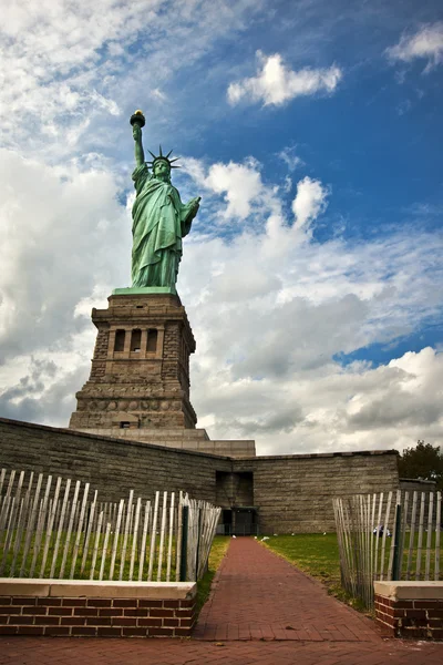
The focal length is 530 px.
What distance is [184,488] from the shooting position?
25234 millimetres

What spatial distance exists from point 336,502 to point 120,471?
1604 centimetres

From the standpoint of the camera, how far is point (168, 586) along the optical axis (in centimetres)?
570

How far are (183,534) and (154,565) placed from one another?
13.2 ft

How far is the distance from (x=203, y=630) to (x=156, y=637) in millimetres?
694

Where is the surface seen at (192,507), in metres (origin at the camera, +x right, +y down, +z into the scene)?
(-0.42, 2.52, 7.60)

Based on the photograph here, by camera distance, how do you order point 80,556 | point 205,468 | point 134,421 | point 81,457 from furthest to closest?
point 134,421 > point 205,468 > point 81,457 > point 80,556

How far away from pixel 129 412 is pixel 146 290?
1008 cm

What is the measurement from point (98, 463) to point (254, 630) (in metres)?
17.6

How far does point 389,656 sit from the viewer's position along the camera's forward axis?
502 cm

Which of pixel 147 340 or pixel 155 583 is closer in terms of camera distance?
pixel 155 583

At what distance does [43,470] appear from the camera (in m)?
20.8

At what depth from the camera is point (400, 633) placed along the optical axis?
18.7 feet

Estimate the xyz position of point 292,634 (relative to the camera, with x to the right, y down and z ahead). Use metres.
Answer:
(0.79, 3.35, 5.84)

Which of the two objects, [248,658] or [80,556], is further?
[80,556]

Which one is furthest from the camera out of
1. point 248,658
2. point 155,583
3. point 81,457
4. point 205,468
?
point 205,468

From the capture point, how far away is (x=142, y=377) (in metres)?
35.7

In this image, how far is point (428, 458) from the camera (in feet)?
176

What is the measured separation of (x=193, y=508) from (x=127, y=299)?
3249 cm

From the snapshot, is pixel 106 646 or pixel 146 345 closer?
pixel 106 646

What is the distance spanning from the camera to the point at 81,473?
862 inches

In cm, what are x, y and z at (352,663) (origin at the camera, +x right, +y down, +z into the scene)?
(119, 300, 478)

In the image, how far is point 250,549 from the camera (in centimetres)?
1741
